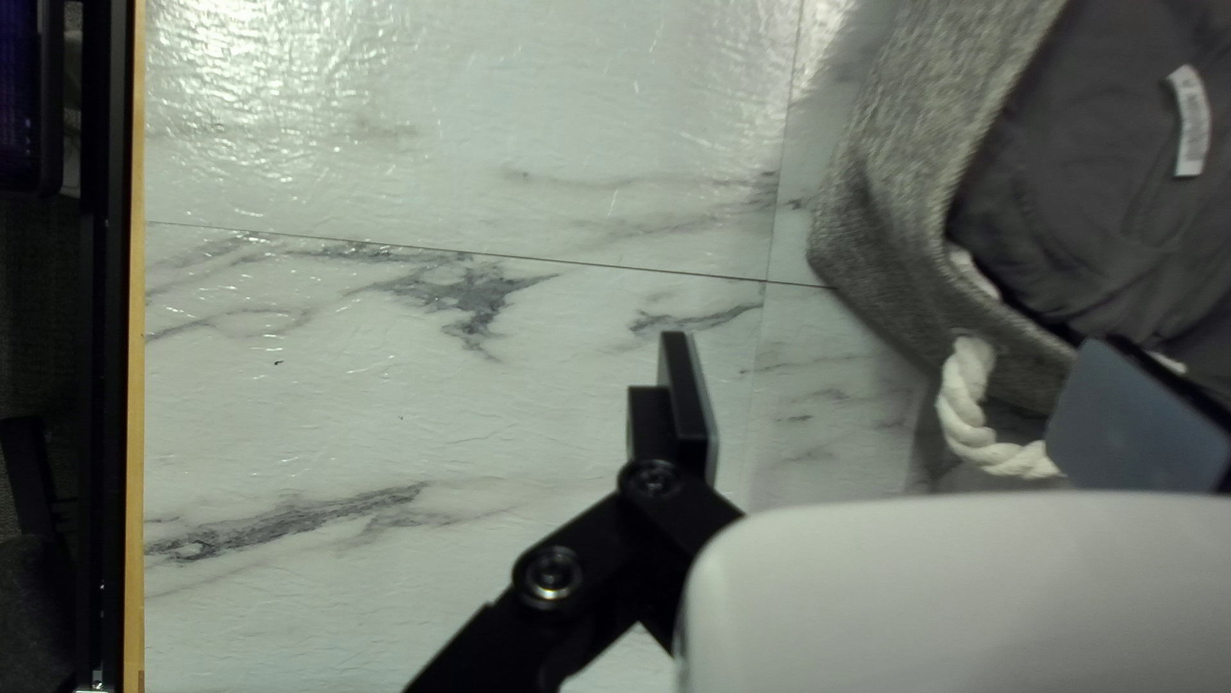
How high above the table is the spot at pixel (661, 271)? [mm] Approx. 0 mm
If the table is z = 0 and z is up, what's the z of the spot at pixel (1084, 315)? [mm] Approx. 47 mm
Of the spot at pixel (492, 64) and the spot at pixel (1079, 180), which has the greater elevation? The spot at pixel (1079, 180)
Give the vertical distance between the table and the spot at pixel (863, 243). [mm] Approx. 45 mm
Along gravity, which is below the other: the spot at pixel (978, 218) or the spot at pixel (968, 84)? The spot at pixel (978, 218)
